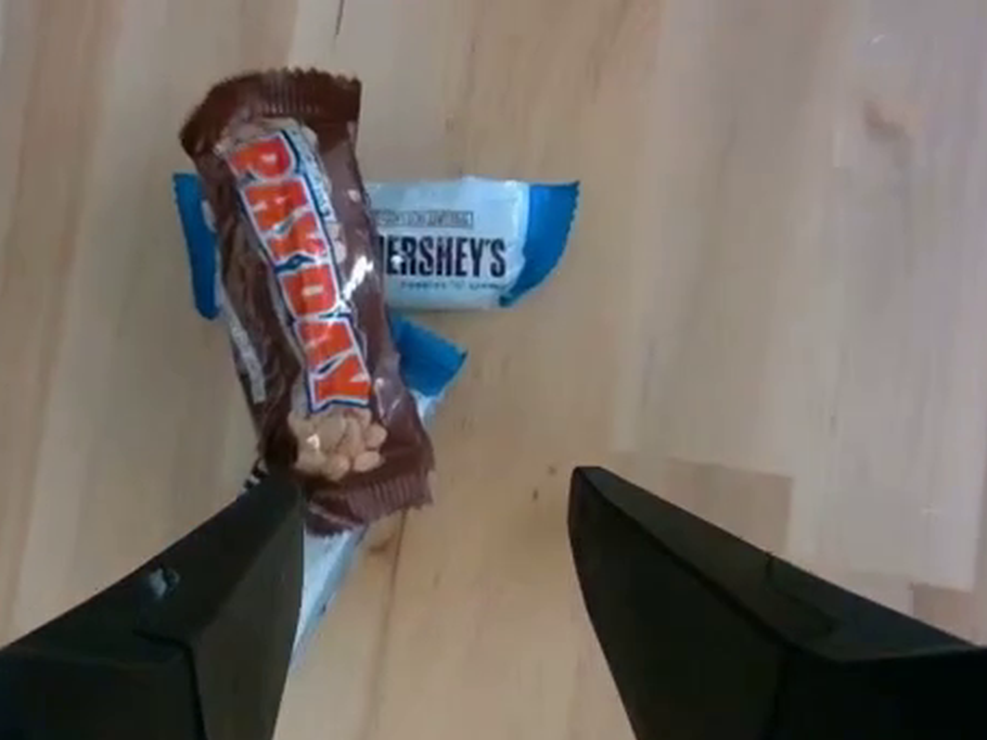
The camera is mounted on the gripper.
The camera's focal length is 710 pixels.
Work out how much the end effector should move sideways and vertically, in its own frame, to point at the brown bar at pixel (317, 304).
2.4 centimeters left / 2.4 centimeters up.

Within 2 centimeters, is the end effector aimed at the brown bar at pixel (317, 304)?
No.

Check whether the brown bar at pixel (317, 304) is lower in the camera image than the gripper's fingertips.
No.

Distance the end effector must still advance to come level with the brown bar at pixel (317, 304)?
3.5 centimeters.

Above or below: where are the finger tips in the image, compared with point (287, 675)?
Above.

